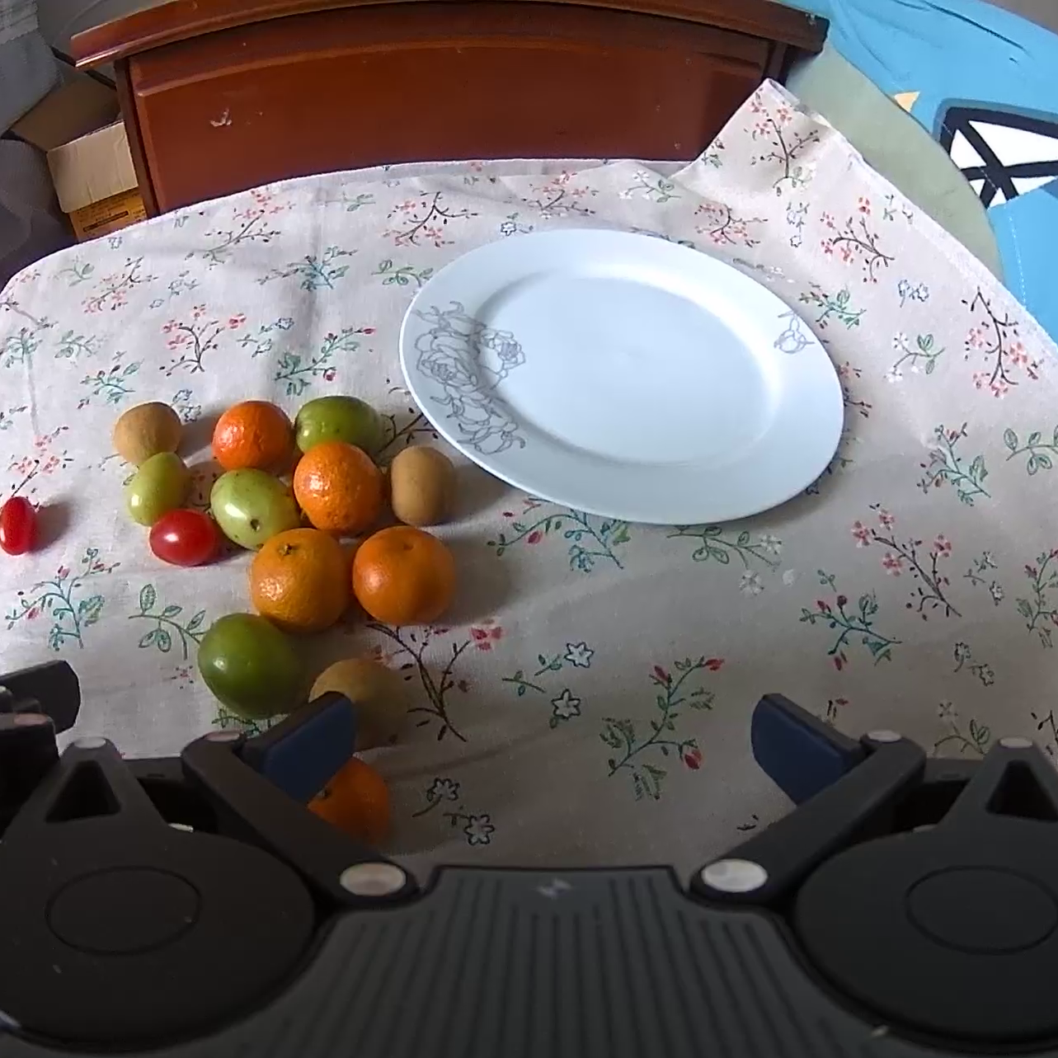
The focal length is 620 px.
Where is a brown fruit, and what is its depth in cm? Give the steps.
Pixel: (420, 471)
Opposite edges: (390, 486), (454, 486)
Size in the image = 454 − 390 = 64 px
True size ≈ 2.2 cm
Depth = focal length × true size ÷ size in the image = 620 × 2.2 ÷ 64 = 21.3 cm
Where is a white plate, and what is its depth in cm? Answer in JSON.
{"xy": [618, 373], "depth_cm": 26.5}
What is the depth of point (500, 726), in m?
0.180
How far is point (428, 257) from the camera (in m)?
0.308
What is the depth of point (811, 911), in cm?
4.9
